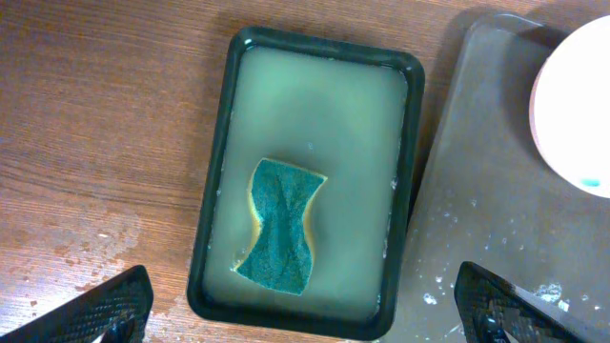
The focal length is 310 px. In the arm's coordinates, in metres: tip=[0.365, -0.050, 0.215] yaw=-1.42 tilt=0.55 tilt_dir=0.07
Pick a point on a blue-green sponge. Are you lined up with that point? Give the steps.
Blue-green sponge: at (281, 227)
Where the gripper would land: (293, 228)
Error right in the picture ≈ -0.011 m
Error up in the picture ≈ 0.002 m
Picture right, in the arm's axes = (cos(yaw), sin(yaw)) = (cos(-1.42), sin(-1.42)) = (0.150, -0.989)
Picture up, in the arm's axes = (-sin(yaw), cos(yaw)) = (0.989, 0.150)
Move = error right × picture right + error up × picture up = -0.011 × (0.150, -0.989) + 0.002 × (0.989, 0.150) = (0.000, 0.011) m
New position = tip + move = (0.365, -0.050) + (0.000, 0.011) = (0.365, -0.039) m
Length of the move = √(0.000² + 0.011²) = 0.011 m
Lined up (within 0.02 m)? 0.011 < 0.02, so yes
